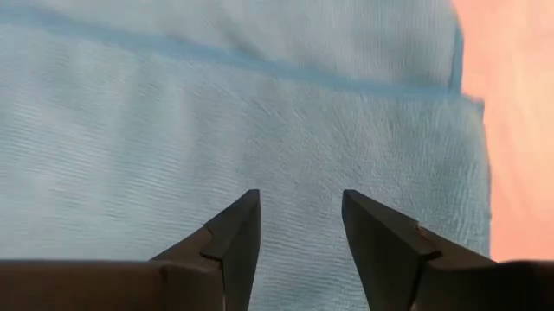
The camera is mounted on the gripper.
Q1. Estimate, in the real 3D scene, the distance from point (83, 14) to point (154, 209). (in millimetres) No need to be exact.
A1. ~96 mm

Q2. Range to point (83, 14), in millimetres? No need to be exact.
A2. Somewhere near 127 mm.

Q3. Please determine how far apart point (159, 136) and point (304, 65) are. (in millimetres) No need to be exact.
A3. I get 74 mm.

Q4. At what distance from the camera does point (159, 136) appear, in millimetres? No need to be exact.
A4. About 128 mm.

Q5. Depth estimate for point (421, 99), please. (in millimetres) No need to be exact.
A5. Estimated at 129 mm.

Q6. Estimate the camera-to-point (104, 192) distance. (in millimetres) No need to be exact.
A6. Roughly 130 mm.

